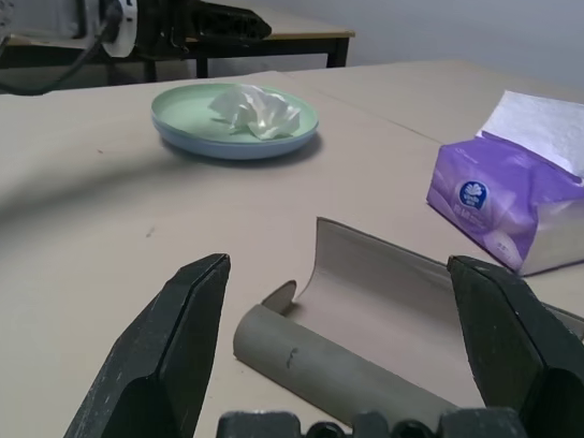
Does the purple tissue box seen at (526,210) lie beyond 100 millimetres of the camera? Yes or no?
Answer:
Yes.
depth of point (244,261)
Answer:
I'd estimate 298 millimetres.
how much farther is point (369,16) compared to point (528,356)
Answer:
1635 millimetres behind.
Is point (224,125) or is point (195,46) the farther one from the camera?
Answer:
Point (195,46) is further.
